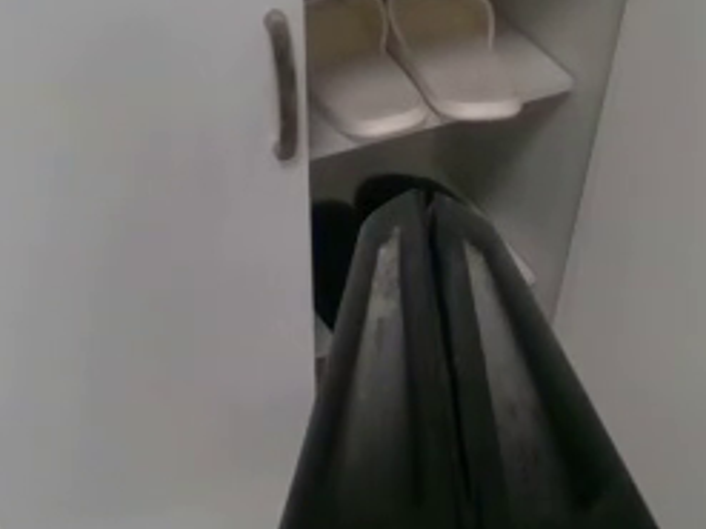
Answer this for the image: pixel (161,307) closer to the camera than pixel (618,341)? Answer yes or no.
yes
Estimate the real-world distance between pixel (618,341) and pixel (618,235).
9.6cm
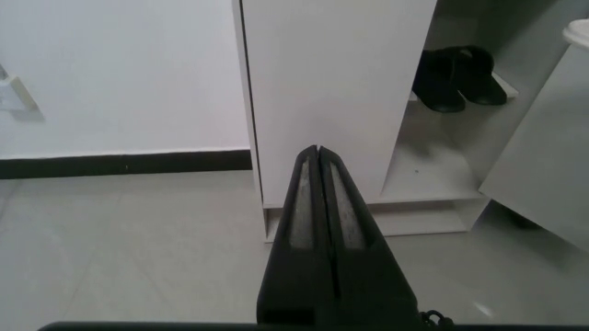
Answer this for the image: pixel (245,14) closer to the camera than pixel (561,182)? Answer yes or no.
yes
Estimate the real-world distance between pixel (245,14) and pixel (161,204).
57.8cm
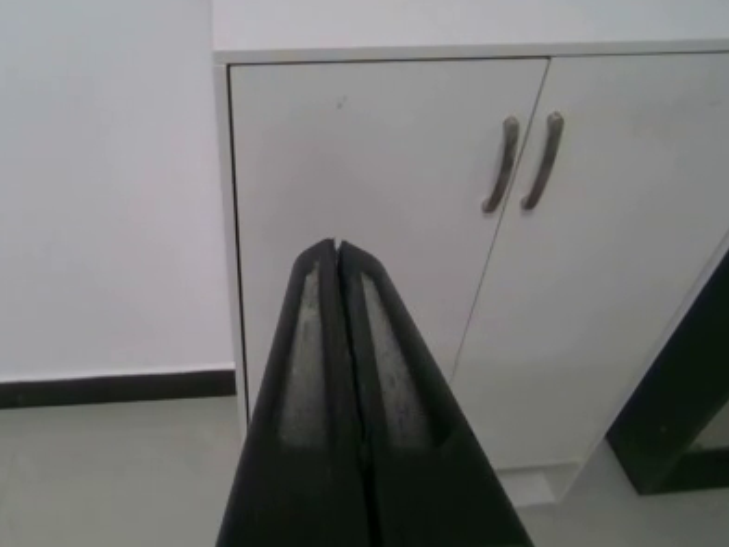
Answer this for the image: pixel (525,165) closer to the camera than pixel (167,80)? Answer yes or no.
yes
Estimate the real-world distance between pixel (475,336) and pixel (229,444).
51.6cm
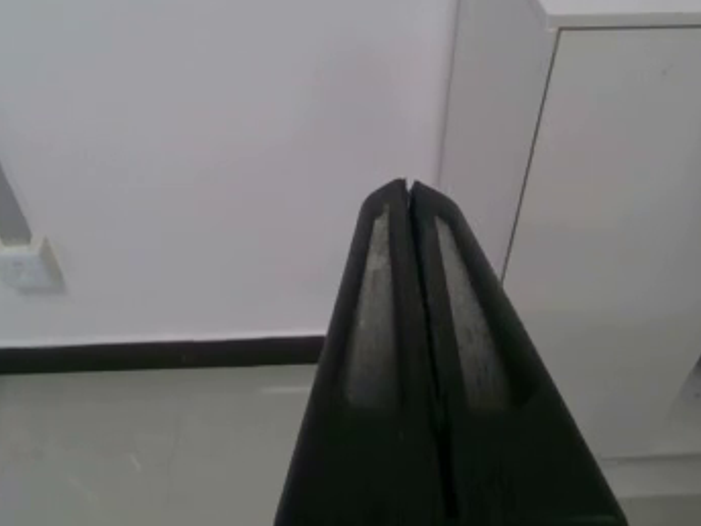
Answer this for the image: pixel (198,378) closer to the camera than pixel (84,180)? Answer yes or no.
no
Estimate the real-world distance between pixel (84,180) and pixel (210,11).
27.9cm
